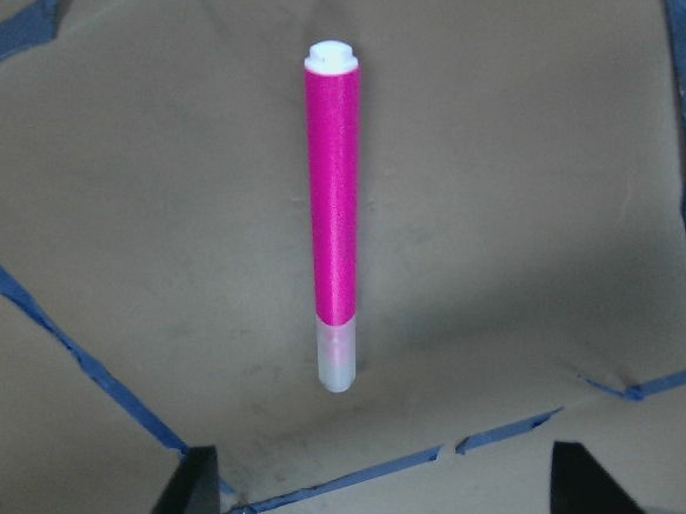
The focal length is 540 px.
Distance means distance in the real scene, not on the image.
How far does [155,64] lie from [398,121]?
0.074 metres

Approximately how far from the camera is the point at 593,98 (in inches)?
6.61

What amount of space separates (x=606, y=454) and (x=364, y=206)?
7.64 inches

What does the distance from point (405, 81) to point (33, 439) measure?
0.759 feet

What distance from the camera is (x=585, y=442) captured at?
26.9cm

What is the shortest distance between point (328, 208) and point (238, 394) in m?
0.109

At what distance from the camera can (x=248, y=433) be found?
25.6cm

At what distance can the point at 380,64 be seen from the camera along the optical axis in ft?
0.526

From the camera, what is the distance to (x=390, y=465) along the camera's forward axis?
0.274 m

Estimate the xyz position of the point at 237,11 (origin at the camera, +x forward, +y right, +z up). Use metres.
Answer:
(0.151, -0.029, 0.068)

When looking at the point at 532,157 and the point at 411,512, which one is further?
the point at 411,512

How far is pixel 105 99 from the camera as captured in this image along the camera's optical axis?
0.537ft

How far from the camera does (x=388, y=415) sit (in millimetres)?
252

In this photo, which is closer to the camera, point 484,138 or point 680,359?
point 484,138

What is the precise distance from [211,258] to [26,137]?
69 millimetres

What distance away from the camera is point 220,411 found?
0.246 metres

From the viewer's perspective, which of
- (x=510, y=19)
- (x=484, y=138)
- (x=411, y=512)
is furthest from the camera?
(x=411, y=512)

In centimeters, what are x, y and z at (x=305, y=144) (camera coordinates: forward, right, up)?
(17.4, -1.2, 3.6)

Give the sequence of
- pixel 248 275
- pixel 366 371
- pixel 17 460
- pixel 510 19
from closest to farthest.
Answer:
pixel 510 19
pixel 248 275
pixel 366 371
pixel 17 460

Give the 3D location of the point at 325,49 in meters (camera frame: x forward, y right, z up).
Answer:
(0.151, -0.005, 0.057)

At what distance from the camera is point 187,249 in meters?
0.196

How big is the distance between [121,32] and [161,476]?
0.700 feet

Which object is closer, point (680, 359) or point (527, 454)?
point (680, 359)
